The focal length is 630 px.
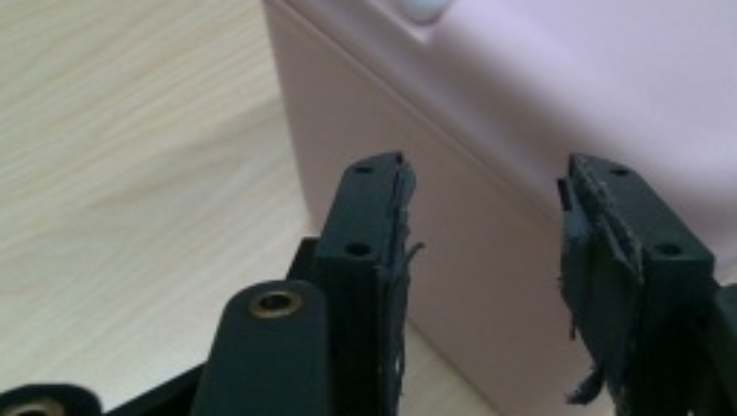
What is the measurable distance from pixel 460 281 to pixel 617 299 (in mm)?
110

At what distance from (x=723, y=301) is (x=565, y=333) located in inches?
3.62

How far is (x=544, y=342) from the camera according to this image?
168 mm

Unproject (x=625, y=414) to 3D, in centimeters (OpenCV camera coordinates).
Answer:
(3.3, 2.7, 7.9)

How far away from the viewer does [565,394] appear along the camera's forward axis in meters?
0.19

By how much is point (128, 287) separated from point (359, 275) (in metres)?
0.21

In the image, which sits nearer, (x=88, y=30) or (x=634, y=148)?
(x=634, y=148)

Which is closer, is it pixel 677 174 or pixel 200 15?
pixel 677 174

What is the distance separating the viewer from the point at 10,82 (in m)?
0.34

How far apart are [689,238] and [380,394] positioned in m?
0.04

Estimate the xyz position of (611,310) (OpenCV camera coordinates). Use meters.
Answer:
(0.032, 0.013, 0.080)

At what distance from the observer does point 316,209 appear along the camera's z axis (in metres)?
0.26

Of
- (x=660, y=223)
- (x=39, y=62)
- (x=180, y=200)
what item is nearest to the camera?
(x=660, y=223)

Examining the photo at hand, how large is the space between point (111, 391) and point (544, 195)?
18.6 cm

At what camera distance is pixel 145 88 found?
0.33 m

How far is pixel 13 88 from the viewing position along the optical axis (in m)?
0.33

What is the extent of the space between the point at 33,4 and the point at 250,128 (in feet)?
0.54

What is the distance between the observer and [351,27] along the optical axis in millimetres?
149

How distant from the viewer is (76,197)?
0.29 meters

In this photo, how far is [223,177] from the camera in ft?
0.97

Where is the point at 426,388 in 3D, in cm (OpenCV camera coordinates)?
(2.2, 6.7, 23.6)

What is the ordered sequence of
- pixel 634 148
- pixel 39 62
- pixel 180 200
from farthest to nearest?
1. pixel 39 62
2. pixel 180 200
3. pixel 634 148
